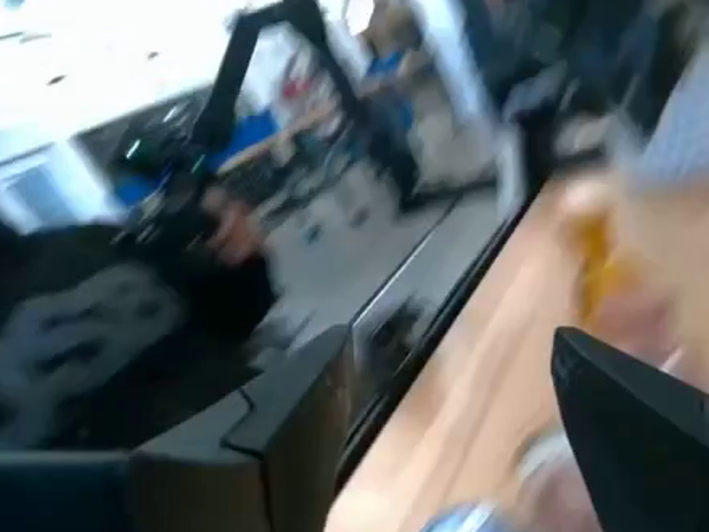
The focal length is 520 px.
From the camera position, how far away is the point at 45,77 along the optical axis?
312.6 cm

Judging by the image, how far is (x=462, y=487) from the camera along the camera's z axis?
32.1cm

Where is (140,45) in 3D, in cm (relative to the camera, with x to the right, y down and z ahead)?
(-124.8, -130.0, 322.5)

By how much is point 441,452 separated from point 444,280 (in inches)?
10.92

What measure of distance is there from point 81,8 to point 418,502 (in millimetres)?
3602

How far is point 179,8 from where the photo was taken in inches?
126.56

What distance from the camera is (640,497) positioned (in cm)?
7.1

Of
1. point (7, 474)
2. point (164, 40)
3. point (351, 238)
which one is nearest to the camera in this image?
point (7, 474)

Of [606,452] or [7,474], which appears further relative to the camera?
[606,452]

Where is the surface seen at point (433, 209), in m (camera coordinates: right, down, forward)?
(0.135, -0.095, 0.881)

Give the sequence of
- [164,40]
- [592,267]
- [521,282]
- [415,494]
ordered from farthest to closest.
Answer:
1. [164,40]
2. [521,282]
3. [592,267]
4. [415,494]

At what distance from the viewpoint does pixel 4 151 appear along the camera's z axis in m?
3.050

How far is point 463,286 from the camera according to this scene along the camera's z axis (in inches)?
22.30

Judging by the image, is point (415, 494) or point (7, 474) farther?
point (415, 494)

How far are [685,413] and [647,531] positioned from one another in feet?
0.061

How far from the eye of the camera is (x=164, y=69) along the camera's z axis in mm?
3267

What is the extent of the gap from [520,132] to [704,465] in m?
0.724

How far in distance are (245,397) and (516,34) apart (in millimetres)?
354

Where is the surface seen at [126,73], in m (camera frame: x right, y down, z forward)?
(-1.332, -1.138, 3.235)

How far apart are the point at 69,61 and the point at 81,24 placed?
0.221 meters

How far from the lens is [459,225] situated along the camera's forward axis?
74.8 centimetres

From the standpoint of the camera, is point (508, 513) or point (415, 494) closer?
point (508, 513)

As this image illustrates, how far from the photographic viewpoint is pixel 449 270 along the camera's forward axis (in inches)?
24.56
